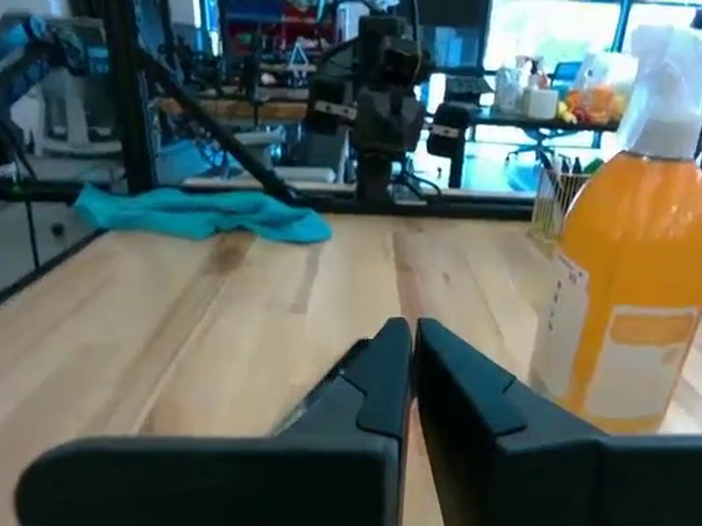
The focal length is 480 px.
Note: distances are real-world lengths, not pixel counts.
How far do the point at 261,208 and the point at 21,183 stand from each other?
0.417 metres

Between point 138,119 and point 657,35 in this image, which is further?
point 138,119

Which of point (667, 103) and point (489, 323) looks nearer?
point (667, 103)

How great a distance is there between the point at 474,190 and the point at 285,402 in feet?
1.954

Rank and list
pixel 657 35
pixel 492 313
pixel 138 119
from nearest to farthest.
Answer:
1. pixel 657 35
2. pixel 492 313
3. pixel 138 119

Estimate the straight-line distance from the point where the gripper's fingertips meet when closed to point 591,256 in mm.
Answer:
182

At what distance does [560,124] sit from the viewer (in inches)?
89.73

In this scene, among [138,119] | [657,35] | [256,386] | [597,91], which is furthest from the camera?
[597,91]

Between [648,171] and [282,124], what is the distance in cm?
224.6

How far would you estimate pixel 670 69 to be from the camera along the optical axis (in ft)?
0.699

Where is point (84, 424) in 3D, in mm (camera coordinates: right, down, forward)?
(-180, 109, 331)

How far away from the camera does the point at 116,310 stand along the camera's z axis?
18.60 inches

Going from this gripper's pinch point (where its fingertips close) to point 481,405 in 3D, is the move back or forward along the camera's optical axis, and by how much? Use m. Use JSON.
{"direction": "back", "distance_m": 0.042}

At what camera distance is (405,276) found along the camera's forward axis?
1.823ft

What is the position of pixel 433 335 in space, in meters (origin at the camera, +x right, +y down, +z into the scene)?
(0.017, 0.014, 0.094)

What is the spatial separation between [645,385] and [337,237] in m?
0.457

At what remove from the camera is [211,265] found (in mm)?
570

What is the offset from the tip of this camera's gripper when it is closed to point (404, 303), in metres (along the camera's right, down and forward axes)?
(0.039, 0.023, 0.387)

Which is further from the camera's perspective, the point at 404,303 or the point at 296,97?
the point at 296,97

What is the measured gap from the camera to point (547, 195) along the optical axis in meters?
0.662

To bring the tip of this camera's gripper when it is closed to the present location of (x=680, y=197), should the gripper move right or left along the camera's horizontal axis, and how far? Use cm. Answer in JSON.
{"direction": "right", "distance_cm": 14.9}

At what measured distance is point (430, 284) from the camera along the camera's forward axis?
1.761ft

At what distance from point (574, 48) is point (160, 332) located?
12.733 feet

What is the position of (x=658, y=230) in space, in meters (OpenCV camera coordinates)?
(0.155, -0.017, 0.230)

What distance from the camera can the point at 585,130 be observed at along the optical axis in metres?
2.286

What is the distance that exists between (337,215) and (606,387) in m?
0.537

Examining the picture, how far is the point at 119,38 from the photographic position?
2.203 ft
